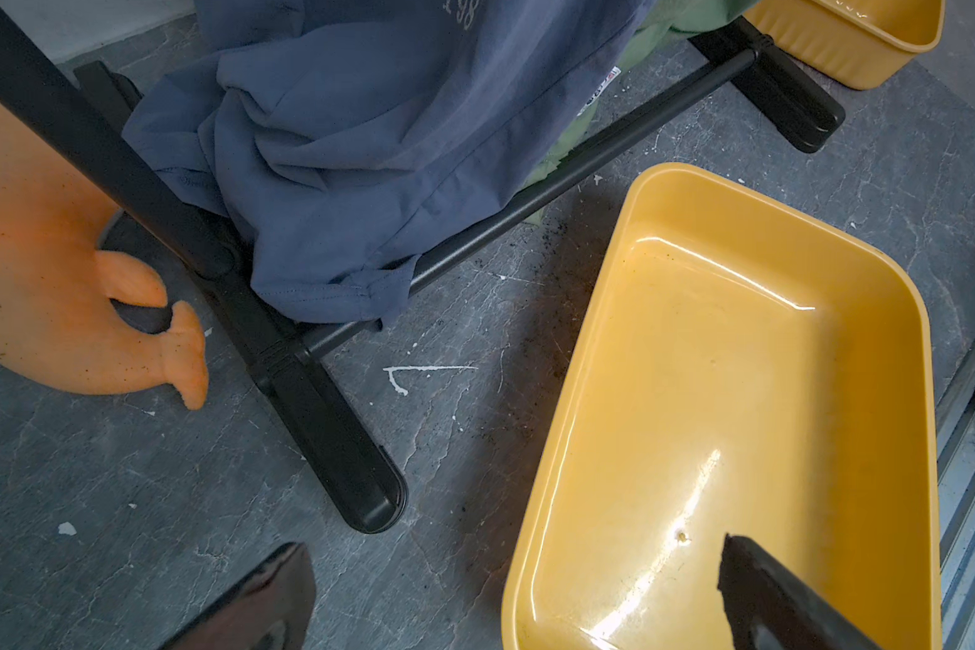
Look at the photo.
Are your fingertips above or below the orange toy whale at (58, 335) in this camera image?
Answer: below
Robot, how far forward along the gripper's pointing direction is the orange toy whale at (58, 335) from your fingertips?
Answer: approximately 15.1 centimetres
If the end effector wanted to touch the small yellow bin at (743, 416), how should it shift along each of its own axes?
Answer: right: 18.5 centimetres, down: 12.3 centimetres, forward: 21.2 centimetres
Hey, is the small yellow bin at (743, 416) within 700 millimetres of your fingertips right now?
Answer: yep
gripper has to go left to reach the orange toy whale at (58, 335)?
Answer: yep
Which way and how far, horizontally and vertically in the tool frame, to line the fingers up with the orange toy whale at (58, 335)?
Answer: left: 26.0 centimetres, down: 2.3 centimetres
